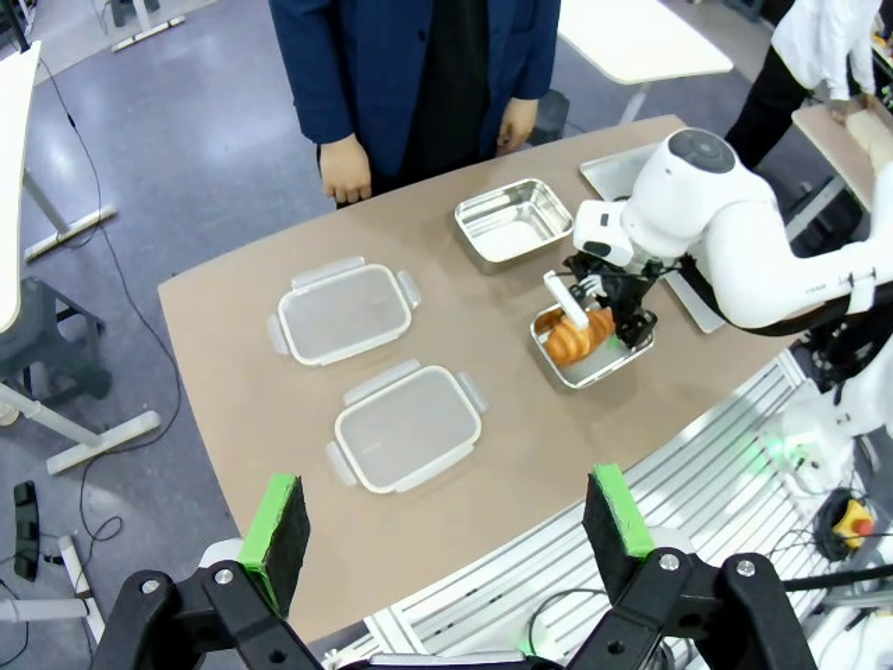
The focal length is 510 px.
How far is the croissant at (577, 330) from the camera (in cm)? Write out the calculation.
Physical size ≈ 7.0 cm
Endpoints: (563, 315), (594, 349)
Apparent size = √((594 − 563)² + (349 − 315)²) = 46 px
Depth = focal length × physical size / apparent size = 510 × 7.0 / 46 = 77.6 cm
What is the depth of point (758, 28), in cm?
343.4
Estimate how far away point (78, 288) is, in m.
1.668
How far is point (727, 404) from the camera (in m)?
0.921
